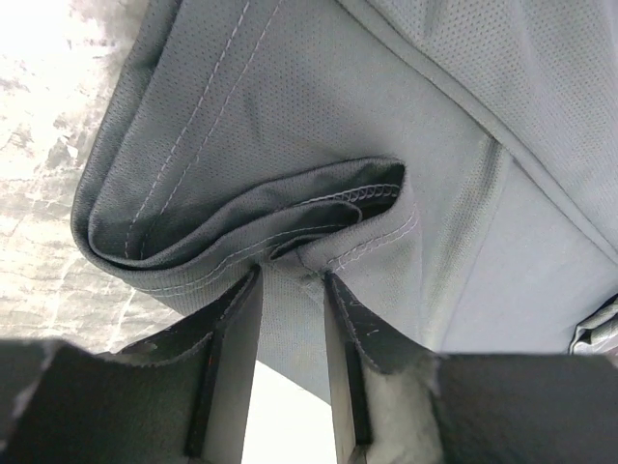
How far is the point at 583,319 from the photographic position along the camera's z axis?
0.323m

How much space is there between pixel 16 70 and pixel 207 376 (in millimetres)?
79

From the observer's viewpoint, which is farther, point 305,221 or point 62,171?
point 305,221

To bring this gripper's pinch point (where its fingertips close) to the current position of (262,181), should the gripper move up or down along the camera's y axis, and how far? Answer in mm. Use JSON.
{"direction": "up", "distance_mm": 35}

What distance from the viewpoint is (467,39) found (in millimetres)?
101

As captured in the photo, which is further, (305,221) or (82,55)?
(305,221)

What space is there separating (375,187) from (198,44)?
0.074m

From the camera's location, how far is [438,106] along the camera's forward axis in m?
0.123

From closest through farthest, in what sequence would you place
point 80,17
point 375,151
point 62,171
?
point 80,17 → point 62,171 → point 375,151

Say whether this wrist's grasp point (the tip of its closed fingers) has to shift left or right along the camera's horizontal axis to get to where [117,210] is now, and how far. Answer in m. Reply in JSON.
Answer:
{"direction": "left", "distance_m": 0.050}

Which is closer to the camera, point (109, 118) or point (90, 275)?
point (109, 118)

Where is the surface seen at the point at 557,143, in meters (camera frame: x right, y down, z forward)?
(0.095, -0.034, 0.142)

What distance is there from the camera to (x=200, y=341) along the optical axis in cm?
7.9

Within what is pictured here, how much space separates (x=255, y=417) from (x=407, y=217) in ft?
0.604

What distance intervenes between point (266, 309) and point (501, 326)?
19.5cm

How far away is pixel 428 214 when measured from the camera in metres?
0.160

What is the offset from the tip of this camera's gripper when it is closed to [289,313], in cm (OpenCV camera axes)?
(-0.3, 1.9, 2.5)

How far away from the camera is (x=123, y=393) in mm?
44

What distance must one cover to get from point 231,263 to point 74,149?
0.060 meters

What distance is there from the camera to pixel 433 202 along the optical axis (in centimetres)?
15.6

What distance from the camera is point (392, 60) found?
0.108m

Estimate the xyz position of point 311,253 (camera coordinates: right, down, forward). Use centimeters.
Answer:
(0.1, 0.7, 14.1)

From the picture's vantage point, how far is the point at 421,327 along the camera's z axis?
22.3cm

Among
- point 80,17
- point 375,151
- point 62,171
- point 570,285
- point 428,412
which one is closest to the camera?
point 428,412

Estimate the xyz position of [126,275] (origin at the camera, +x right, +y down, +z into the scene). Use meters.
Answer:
(-0.057, 0.013, 0.119)

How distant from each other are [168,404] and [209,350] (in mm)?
23

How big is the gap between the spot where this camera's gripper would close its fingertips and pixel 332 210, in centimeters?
3.3
